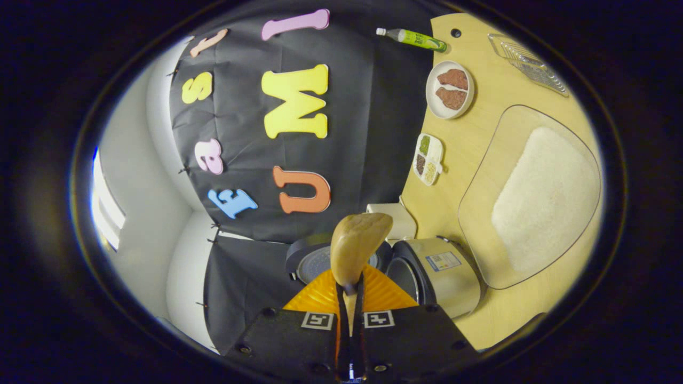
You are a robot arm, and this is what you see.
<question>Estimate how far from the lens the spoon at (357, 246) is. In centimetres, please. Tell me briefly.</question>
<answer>Roughly 9.0 centimetres from the viewpoint.</answer>
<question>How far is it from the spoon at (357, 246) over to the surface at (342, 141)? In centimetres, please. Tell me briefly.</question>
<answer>approx 63.9 centimetres</answer>
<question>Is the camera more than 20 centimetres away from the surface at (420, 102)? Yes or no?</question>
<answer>yes</answer>
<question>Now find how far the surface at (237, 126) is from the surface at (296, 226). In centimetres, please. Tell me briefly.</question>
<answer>Somewhere around 70.2 centimetres.</answer>
